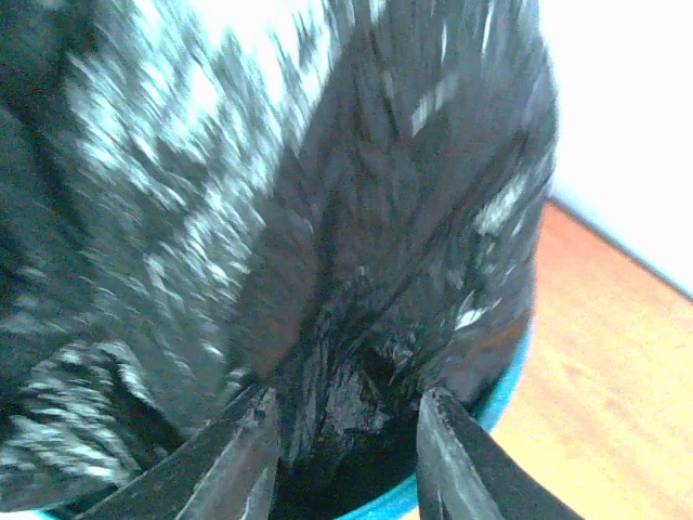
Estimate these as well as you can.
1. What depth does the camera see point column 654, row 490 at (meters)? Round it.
0.38 m
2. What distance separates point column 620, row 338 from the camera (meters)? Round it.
0.47 m
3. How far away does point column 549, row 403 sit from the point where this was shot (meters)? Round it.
0.43 m
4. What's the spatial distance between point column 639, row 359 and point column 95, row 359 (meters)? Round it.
0.53 m
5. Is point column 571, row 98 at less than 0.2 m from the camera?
No
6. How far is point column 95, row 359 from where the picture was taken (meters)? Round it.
0.11 m
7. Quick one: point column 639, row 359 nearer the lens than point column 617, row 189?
Yes
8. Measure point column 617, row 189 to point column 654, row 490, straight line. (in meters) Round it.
0.34 m
